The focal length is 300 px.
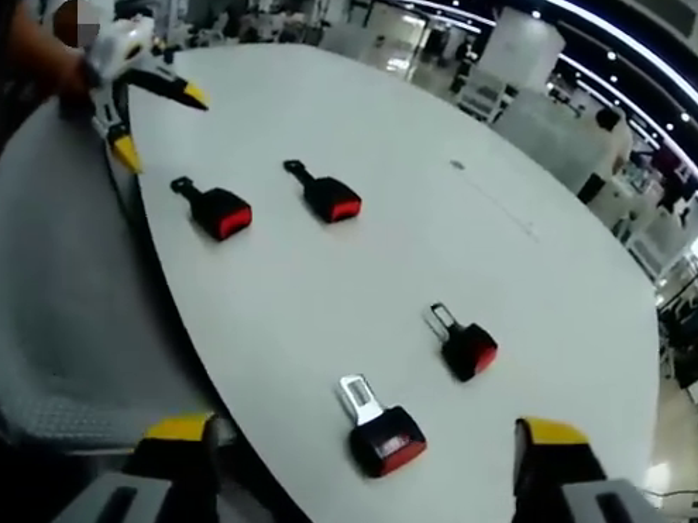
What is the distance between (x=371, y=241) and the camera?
1.214 feet

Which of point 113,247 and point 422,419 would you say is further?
point 113,247

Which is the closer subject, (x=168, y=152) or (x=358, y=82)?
(x=168, y=152)

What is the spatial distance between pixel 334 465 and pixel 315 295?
0.163 metres

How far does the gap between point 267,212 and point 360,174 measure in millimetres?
187

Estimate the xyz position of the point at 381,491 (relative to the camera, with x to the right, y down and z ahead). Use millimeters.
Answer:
(25, 178, 181)

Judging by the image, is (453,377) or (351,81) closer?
(453,377)

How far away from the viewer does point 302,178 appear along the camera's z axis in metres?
0.421

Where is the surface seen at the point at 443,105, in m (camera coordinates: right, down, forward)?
(0.390, -0.669, 1.090)

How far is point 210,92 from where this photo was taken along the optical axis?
0.654 m

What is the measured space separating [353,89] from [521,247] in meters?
0.756

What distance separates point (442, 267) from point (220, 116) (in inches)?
21.13

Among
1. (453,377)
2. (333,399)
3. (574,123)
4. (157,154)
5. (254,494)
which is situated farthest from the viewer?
(574,123)

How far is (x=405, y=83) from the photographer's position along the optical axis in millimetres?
1206

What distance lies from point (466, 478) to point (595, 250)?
0.744 meters

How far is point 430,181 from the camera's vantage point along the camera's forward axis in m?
0.531

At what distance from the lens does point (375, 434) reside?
19.3cm

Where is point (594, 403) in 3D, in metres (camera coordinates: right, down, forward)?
(0.351, 0.191, 0.278)

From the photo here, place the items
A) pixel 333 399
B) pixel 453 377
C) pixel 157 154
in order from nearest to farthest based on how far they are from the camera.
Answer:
pixel 333 399
pixel 453 377
pixel 157 154

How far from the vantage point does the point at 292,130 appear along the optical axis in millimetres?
545

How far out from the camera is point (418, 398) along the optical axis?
24.5 centimetres

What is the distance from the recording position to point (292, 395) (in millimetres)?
223

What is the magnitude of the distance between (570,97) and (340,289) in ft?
18.748
